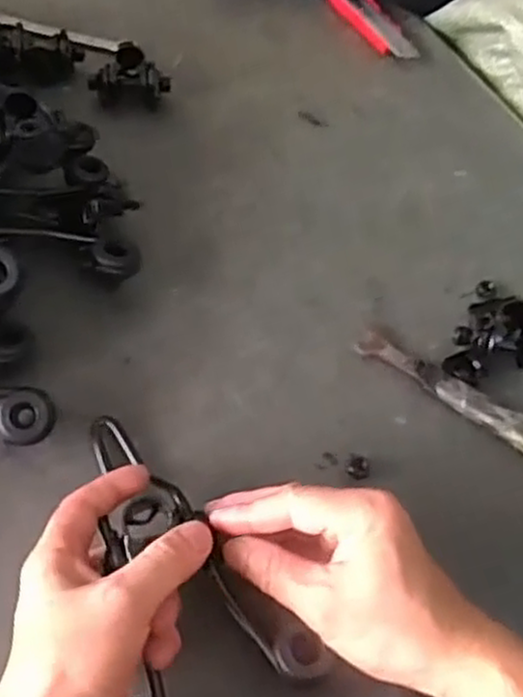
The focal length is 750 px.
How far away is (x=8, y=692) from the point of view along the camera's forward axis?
0.316m

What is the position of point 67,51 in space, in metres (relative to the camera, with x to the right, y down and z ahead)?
(-0.175, -0.267, 0.663)

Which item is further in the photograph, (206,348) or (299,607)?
(206,348)

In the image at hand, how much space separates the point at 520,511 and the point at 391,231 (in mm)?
230

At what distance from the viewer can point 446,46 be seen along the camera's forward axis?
0.749 m

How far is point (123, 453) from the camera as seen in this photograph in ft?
1.518

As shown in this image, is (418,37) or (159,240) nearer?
(159,240)

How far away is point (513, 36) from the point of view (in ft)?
2.266

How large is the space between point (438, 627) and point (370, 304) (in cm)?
26.7

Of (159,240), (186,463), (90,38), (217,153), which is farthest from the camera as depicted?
(90,38)

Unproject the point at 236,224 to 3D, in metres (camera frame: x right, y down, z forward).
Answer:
(-0.020, -0.098, 0.592)

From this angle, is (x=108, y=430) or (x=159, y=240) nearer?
(x=108, y=430)

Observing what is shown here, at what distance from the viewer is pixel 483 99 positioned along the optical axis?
2.387ft

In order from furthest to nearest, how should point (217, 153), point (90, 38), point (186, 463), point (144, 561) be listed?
point (90, 38) > point (217, 153) > point (186, 463) > point (144, 561)

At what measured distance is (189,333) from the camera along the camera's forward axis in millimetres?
526

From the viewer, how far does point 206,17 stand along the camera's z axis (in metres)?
0.755

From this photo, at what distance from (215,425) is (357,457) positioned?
0.304 feet

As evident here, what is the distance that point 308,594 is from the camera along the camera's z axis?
0.361 meters

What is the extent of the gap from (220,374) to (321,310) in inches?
3.65

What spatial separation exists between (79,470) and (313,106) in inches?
15.89

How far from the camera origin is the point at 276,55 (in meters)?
0.725

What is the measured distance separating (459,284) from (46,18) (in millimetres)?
476

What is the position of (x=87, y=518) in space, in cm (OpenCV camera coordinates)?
(-9.1, 8.9, 39.1)
